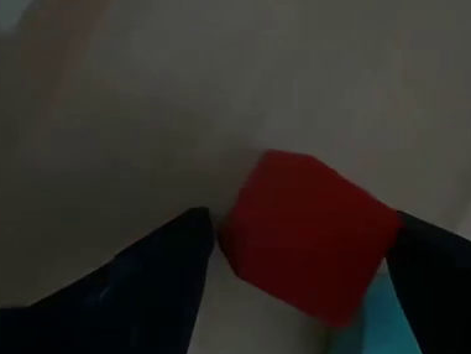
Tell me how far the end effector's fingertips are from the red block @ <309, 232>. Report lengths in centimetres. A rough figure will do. 2 centimetres.
